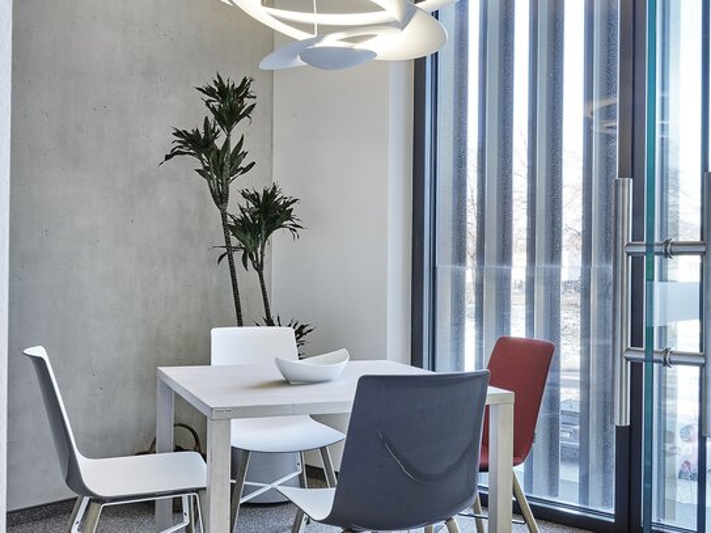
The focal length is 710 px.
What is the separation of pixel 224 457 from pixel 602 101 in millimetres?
2331

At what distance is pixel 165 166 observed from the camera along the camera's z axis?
3772mm

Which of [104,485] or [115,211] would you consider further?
[115,211]

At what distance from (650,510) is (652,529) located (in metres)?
0.03

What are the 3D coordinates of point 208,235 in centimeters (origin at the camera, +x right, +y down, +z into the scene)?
(-82, -18, 397)

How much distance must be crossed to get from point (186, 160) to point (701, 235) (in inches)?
126

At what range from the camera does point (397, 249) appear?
386 centimetres

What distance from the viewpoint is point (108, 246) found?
3.54m

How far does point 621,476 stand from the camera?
122 inches

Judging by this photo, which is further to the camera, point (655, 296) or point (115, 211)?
point (115, 211)

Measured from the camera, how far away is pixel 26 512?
3236 millimetres

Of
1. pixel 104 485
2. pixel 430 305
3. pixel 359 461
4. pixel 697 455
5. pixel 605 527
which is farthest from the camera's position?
pixel 430 305

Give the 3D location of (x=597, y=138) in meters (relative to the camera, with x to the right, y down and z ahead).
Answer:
(1.10, -0.58, 3.25)

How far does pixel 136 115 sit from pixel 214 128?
440 millimetres

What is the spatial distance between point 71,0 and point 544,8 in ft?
7.43

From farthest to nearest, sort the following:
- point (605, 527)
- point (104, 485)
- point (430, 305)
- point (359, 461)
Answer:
point (430, 305), point (605, 527), point (104, 485), point (359, 461)

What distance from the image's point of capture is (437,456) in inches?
75.1

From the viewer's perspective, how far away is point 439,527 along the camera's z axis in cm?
321

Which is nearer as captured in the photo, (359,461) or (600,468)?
(359,461)

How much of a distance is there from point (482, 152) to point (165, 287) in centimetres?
180

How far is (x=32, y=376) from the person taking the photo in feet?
10.8

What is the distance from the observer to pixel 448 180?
3.81m

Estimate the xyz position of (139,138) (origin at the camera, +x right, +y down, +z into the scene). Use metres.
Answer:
(-1.12, -0.66, 3.67)
